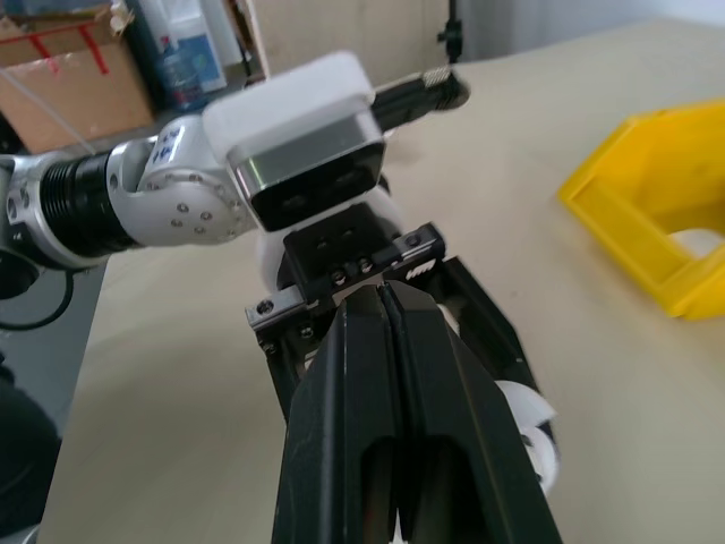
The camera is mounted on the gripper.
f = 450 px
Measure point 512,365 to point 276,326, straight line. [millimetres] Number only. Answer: 77
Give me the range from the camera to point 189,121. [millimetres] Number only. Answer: 227
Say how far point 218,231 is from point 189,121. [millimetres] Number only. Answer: 57
